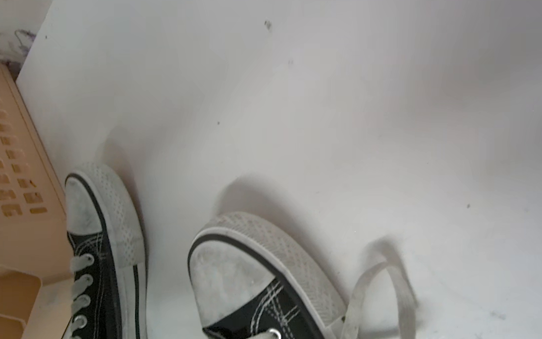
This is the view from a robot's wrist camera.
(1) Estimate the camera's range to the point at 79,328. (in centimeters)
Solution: 30.8
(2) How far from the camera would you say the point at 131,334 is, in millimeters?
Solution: 323
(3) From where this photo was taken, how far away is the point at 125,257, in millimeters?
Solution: 312
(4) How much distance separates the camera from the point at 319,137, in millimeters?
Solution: 196
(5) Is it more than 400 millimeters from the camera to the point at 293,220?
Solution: nope
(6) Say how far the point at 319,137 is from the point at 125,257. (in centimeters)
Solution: 21.0
